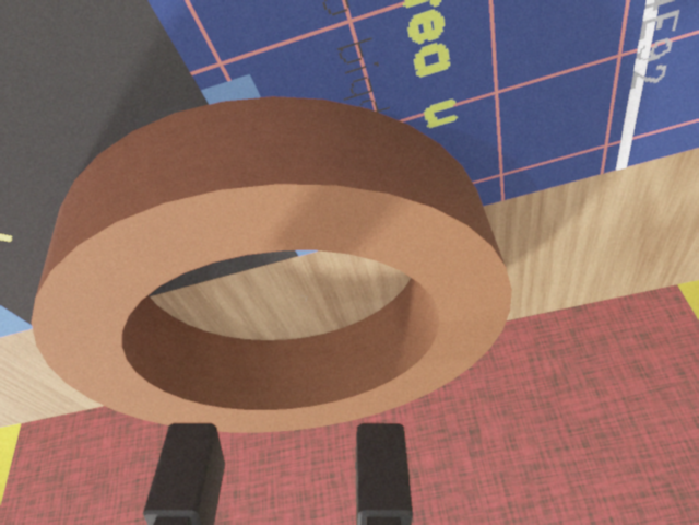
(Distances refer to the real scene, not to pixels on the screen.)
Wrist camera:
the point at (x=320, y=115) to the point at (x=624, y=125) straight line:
70 mm.
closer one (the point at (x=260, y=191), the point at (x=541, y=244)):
The point at (x=260, y=191).
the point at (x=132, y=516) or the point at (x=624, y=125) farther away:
The point at (x=132, y=516).
